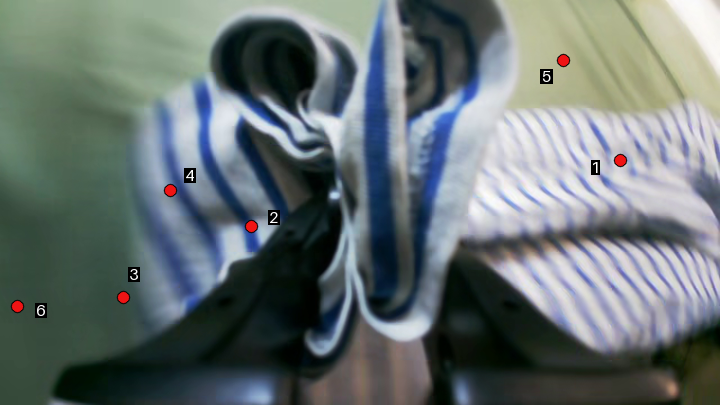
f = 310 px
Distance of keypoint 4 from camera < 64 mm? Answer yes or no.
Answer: no
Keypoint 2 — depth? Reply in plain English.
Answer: From where the picture was taken, keypoint 2 is about 141 mm away.
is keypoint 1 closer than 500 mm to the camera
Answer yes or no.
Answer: yes
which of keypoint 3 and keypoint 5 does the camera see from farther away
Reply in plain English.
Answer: Depth comparison of keypoint 3 and keypoint 5: the farther is keypoint 5.
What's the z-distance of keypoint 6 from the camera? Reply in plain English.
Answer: The camera is separated from keypoint 6 by 130 mm.
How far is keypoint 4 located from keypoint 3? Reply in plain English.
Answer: Between keypoint 4 and keypoint 3, the distance is 54 mm.
